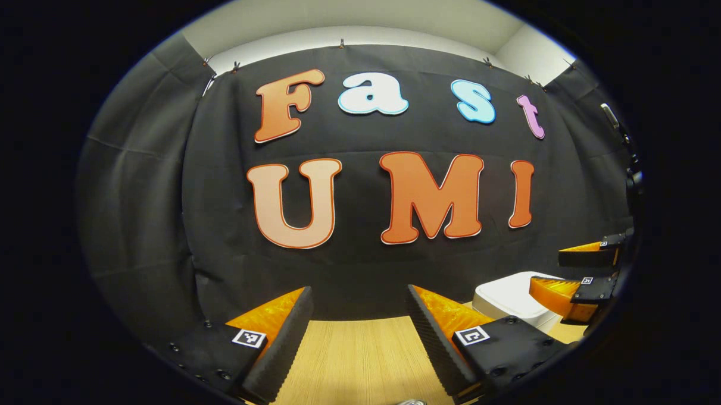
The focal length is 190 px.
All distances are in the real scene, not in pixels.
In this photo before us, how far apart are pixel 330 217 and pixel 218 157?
46.9cm

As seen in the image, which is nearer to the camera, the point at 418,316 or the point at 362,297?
the point at 418,316

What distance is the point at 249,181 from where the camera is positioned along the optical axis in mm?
547

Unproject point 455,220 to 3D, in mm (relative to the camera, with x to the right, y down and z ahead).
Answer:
(314, 67, 569)

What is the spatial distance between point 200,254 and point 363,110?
78.9cm

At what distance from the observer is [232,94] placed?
1.748 feet

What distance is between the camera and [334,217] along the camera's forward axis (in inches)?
21.81

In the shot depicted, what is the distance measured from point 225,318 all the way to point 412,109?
3.684 ft

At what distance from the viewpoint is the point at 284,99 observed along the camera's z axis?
1.784 feet

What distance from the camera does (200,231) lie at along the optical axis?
18.70 inches

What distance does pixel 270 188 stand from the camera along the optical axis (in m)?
0.546

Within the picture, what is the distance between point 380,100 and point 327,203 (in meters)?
0.421

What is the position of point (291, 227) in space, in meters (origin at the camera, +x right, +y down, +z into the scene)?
(-0.212, 0.087, 0.554)

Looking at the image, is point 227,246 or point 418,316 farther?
point 227,246

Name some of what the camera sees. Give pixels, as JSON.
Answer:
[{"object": "light wooden tabletop", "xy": [357, 358]}, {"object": "closed lid", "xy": [514, 301]}]

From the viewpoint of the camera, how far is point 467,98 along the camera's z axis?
1.801 ft

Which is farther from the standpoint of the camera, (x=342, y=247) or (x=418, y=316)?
(x=342, y=247)

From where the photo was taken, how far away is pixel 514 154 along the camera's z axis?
22.21 inches
